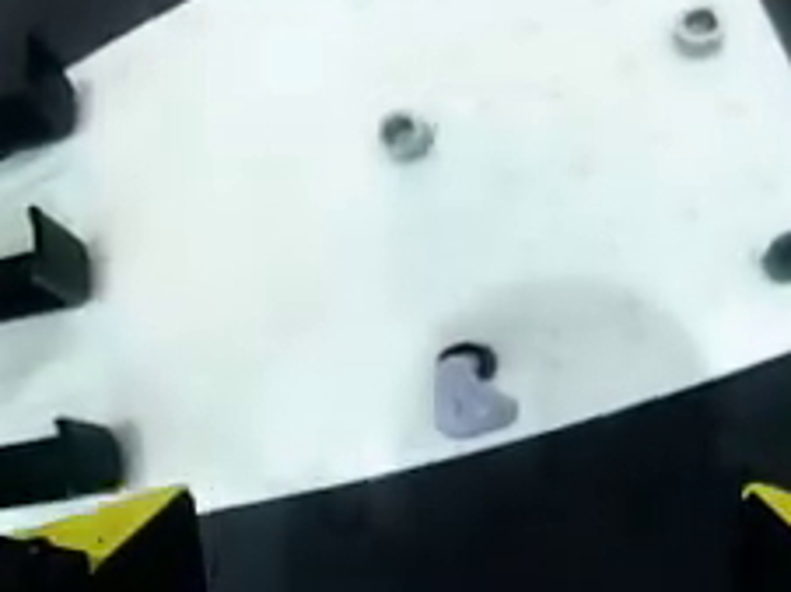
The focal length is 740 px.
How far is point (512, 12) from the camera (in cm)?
19.1
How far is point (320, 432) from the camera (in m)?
0.183
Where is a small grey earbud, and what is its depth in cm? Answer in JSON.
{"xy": [467, 394], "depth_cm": 17.4}
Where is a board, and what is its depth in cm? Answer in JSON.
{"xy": [547, 197], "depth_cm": 17.9}
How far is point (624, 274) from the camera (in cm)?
17.1
